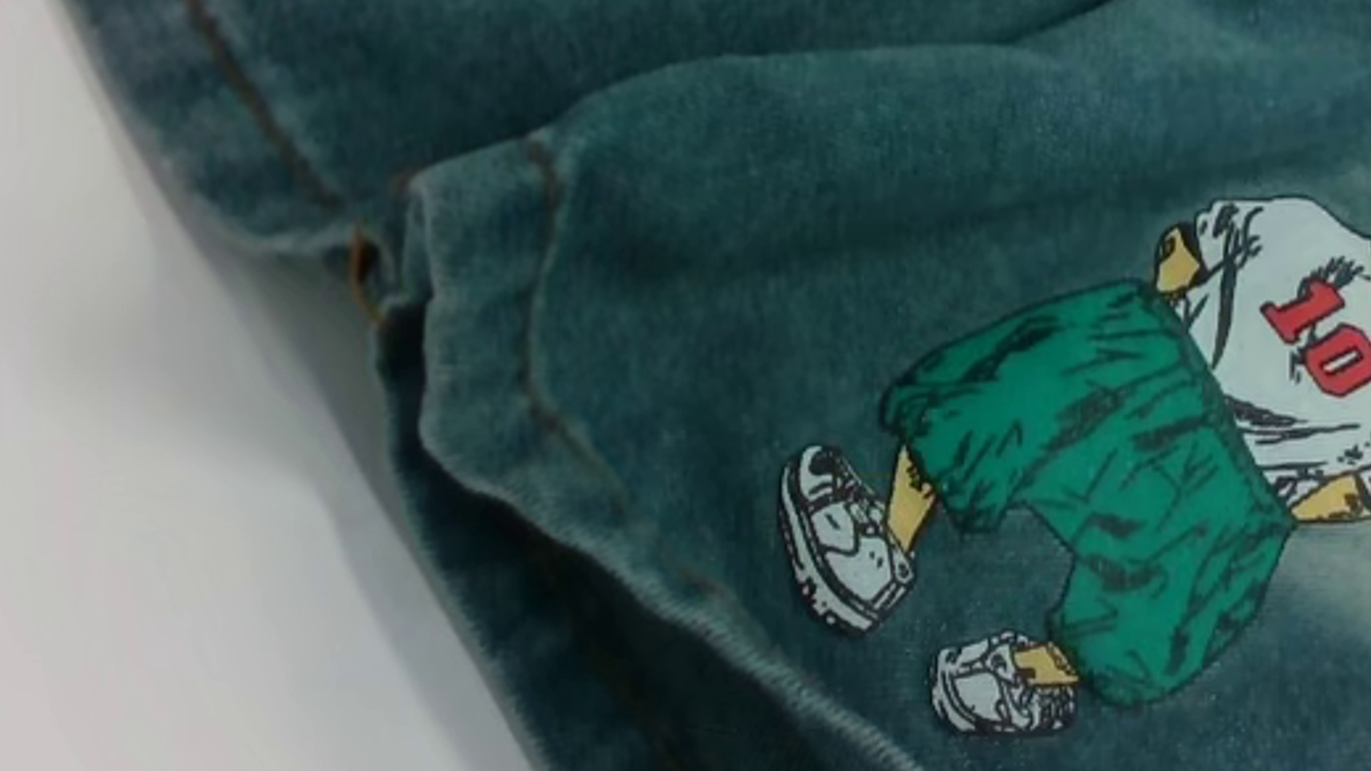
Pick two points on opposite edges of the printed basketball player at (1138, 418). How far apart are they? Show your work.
Physical span: about 5.3 cm
Opposite edges: (1049, 302), (1266, 585)
Span in the image = sqrt((1266 - 1049)^2 + (585 - 302)^2) = 357 px
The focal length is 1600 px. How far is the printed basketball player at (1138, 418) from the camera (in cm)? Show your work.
Depth = focal length * physical span / span in the image = 1600 * 5.3 / 357 = 23.8 cm
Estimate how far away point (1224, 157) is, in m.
0.27
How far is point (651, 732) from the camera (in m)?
0.19
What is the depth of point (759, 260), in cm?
21.5
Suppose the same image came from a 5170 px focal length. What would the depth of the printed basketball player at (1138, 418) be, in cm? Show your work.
Depth = focal length * physical span / span in the image = 5170 * 5.3 / 357 = 76.8 cm
